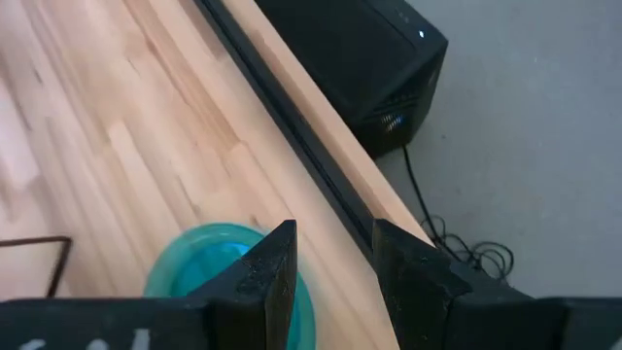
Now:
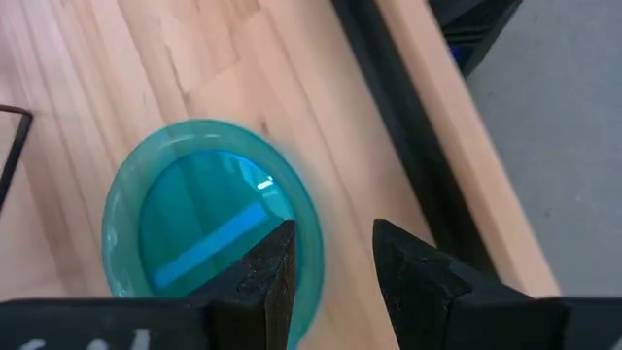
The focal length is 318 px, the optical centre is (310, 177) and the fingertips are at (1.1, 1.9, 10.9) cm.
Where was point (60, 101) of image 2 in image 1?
[95, 223]
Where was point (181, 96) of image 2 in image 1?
[191, 208]
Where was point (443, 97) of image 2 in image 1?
[370, 185]
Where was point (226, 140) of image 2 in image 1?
[230, 235]
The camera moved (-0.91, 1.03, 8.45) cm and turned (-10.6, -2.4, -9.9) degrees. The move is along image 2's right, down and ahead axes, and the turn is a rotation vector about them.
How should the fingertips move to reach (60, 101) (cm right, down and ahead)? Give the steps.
In image 1: (95, 223)
Lens distortion: small
Without the rotation = (95, 223) rotated by (10.6, 2.4, 9.9) degrees = (114, 128)
Shift in x = 114 - 60 = 54 px
Pixels from centre = 114 - 310 = -196 px
Depth = (focal length * move right - pixels from centre * move ahead) / shift = (318 * (-0.91) - (-196) * 8.45) / 54 = (-289.38 - (-1656.2)) / 54 = 1366.82 / 54 = 25.3 cm
Right of the camera ≈ -20.1 cm
Down from the camera ≈ -6.1 cm
From the fingertips = (right, down, depth) - fingertips = (-20.1, -6.1, 25.3) - (1.1, 1.9, 10.9) = (-21.2, -8.0, 14.4) cm
Between the fingers? no
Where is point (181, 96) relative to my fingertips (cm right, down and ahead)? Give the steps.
In image 1: (191, 208)
Lens distortion: small
Without the rotation = (191, 208) rotated by (10.6, 2.4, 9.9) degrees = (207, 130)
Shift in y = 130 - 96 = 34 px
Pixels from centre = 130 - 177 = -47 px
Depth = (focal length * move down - pixels from centre * move ahead) / shift = (318 * 1.03 - (-47) * 8.45) / 34 = (327.54 - (-397.15)) / 34 = 724.69 / 34 = 21.3 cm
Right of the camera = (x - centre x) * depth / focal length = (181 - 310) * 21.3 / 318 = -8.6 cm
Down from the camera = (y - centre y) * depth / focal length = (96 - 177) * 21.3 / 318 = -5.4 cm
From the fingertips = (right, down, depth) - fingertips = (-8.6, -5.4, 21.3) - (1.1, 1.9, 10.9) = (-9.7, -7.3, 10.4) cm
Between the fingers? no
